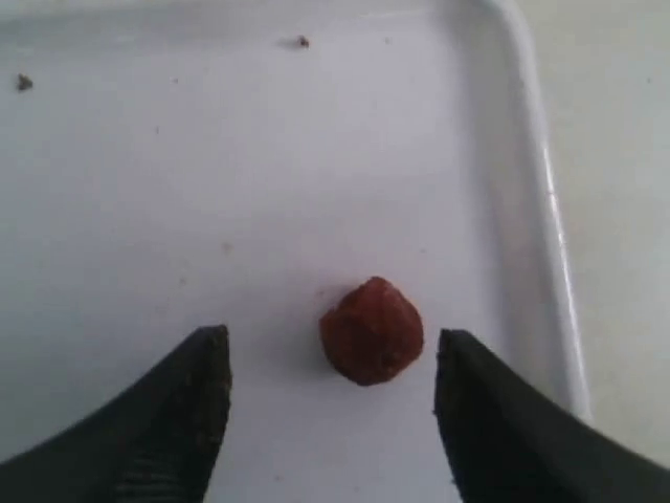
[request] What is the distance between the camera and the tray at <544, 210>?
[reply] around 0.165 metres
[request] Work out how far the wrinkled red-brown date at <372, 330> is from the tray at <544, 210>.
[reply] around 0.072 metres
[request] Which one is more in the foreground, the wrinkled red-brown date at <372, 330> or the surface at <275, 97>?
[reply] the wrinkled red-brown date at <372, 330>
[request] Kindly provide the distance between the surface at <85, 196> and the surface at <284, 107>.
[reply] around 0.065 metres
[request] Depth reading at the surface at <525, 47>?
[reply] around 0.166 metres
[request] What depth does the camera see the surface at <284, 107> at?
[reply] around 0.163 metres
[request] Camera-to-surface at <461, 40> range?
[reply] around 0.170 metres
[request] Distance of the surface at <97, 284> from the lens?
[reply] around 0.152 metres
